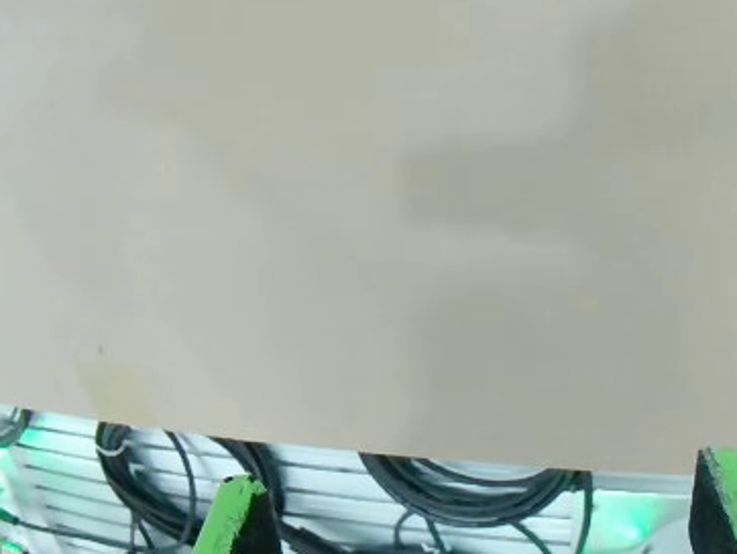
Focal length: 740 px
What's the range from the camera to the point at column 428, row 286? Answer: Approximately 30.3 cm.
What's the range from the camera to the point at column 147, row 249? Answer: Approximately 34.5 cm.
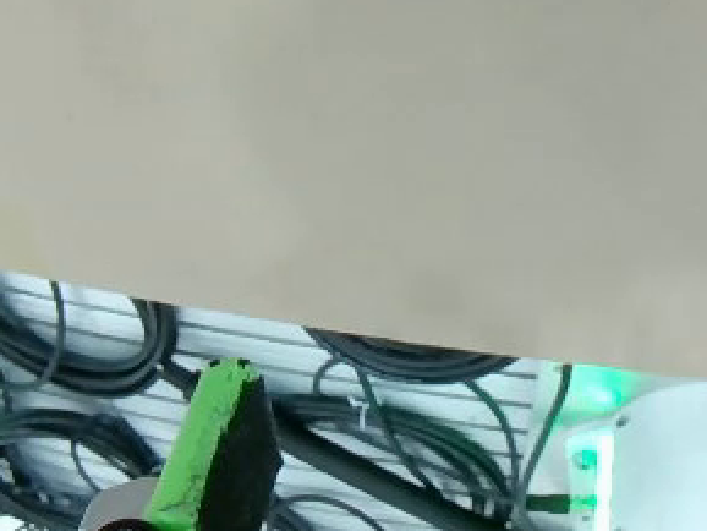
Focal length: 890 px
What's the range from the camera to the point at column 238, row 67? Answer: Approximately 27.9 cm.
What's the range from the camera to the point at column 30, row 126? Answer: Approximately 31.9 cm.
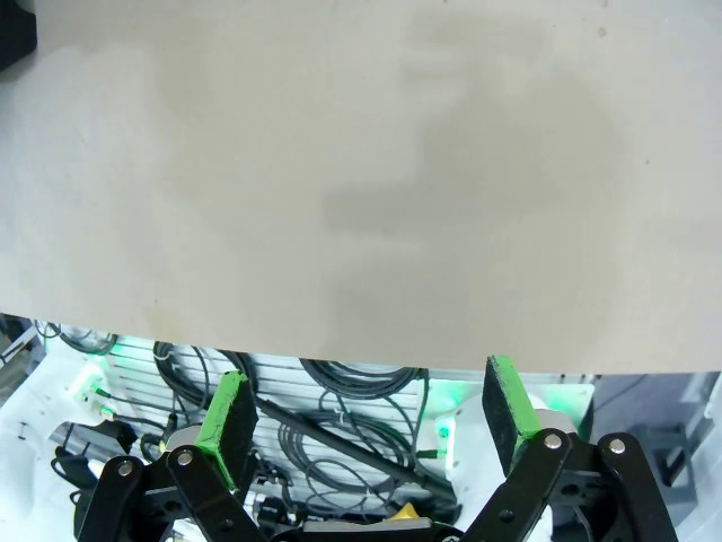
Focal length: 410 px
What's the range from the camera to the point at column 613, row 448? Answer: Approximately 8.1 cm.
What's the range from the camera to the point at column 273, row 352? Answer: Approximately 36.4 cm.
